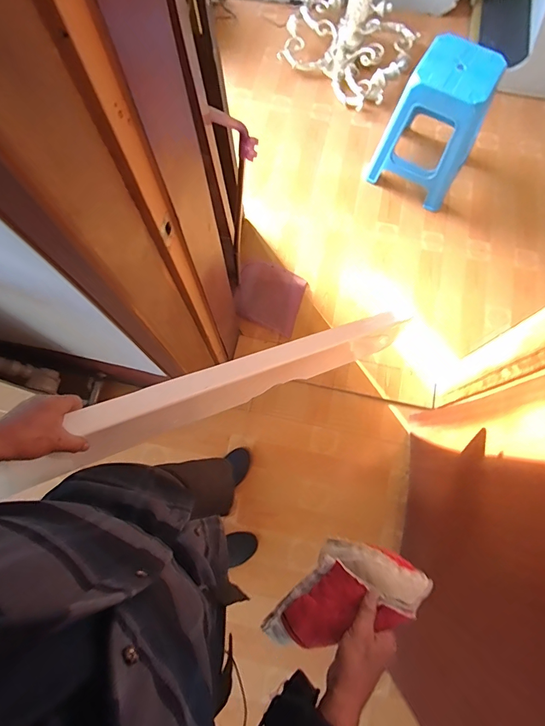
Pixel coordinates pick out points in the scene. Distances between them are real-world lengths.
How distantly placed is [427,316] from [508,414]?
0.808 meters

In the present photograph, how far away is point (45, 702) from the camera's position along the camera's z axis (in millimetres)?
185

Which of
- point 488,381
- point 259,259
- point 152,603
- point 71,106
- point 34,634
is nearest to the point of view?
point 34,634

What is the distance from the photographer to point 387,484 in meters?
1.456

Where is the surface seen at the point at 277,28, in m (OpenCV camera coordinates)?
(0.023, -1.678, 1.981)

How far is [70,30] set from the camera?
1.186ft

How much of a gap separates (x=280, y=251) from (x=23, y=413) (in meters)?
1.335

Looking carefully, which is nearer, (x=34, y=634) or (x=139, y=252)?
(x=34, y=634)

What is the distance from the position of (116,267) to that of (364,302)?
4.085ft

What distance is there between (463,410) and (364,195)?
1161 mm

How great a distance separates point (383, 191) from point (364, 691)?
1861 mm

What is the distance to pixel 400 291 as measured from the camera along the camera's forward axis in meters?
1.692

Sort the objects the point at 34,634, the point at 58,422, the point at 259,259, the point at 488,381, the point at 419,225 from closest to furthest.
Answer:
the point at 34,634
the point at 58,422
the point at 488,381
the point at 259,259
the point at 419,225

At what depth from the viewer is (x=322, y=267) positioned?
66.32 inches

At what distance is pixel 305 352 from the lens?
0.807 m

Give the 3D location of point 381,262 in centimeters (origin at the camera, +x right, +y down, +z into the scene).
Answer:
(46.4, -42.9, 169.1)

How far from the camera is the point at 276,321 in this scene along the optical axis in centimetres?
161.8

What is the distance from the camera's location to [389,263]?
1.693 meters

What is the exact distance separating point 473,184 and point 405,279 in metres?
0.598

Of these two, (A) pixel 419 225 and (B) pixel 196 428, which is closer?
(B) pixel 196 428

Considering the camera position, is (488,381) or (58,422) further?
(488,381)

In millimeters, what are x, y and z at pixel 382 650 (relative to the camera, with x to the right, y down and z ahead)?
(141, 367, 505)

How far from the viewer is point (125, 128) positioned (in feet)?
1.586
